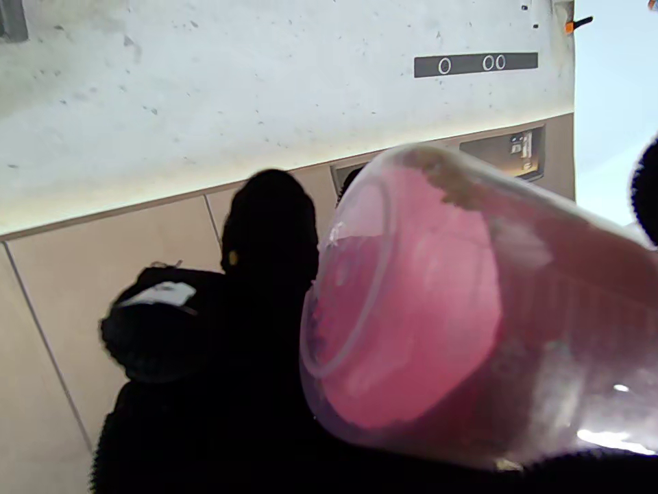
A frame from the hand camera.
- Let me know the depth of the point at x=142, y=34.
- 484 mm.
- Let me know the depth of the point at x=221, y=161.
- 555 mm.
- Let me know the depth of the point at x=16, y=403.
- 458 mm.
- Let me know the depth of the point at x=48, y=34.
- 438 mm.
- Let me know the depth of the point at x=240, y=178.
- 571 mm.
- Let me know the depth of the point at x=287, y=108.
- 592 mm.
